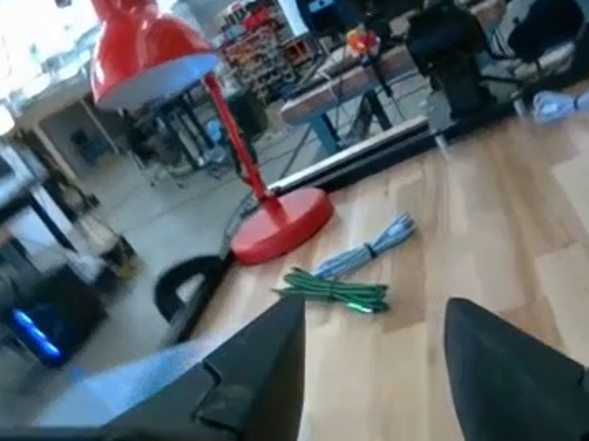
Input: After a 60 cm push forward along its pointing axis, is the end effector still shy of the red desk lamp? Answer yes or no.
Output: no
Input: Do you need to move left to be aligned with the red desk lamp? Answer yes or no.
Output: yes
